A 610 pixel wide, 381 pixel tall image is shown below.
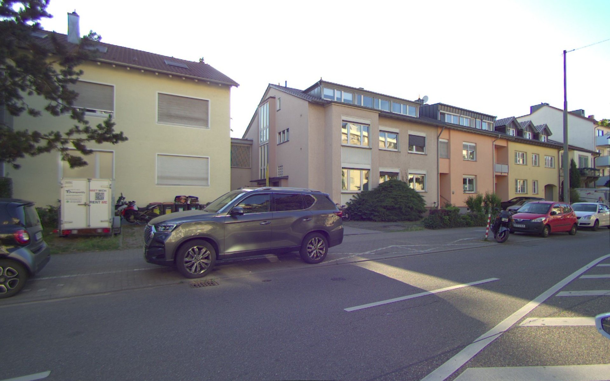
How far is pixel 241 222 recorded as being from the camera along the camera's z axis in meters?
6.74

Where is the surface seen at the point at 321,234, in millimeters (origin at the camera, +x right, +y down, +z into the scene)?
(382, 1041, 8122)

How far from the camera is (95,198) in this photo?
10.1m

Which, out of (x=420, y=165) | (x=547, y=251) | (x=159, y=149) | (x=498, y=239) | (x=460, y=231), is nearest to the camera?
(x=547, y=251)

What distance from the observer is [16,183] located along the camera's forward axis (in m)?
13.6

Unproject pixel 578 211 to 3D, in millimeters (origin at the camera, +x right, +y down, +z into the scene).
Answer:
(14876, 972, 17153)

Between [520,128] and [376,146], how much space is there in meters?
23.5

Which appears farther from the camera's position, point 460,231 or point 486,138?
point 486,138

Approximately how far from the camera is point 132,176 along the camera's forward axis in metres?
15.8

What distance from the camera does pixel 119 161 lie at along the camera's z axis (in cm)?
1554

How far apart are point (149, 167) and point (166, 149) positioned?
1.24 meters

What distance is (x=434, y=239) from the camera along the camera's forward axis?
1176 cm

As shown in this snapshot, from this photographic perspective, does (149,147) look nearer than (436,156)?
Yes

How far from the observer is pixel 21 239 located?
523cm

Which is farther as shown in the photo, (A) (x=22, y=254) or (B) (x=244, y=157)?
(B) (x=244, y=157)

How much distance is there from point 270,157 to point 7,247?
20831mm

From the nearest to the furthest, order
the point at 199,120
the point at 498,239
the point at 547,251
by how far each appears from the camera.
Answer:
the point at 547,251, the point at 498,239, the point at 199,120

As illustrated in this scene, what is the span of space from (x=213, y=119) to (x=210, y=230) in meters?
12.9

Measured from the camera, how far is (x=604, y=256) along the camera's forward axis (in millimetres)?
8199

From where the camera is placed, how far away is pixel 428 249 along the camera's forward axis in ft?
31.5

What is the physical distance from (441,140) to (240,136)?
19133 millimetres

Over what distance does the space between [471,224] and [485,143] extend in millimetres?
17812

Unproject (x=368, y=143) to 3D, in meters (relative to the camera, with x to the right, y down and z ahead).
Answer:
(4.39, -3.42, 22.51)
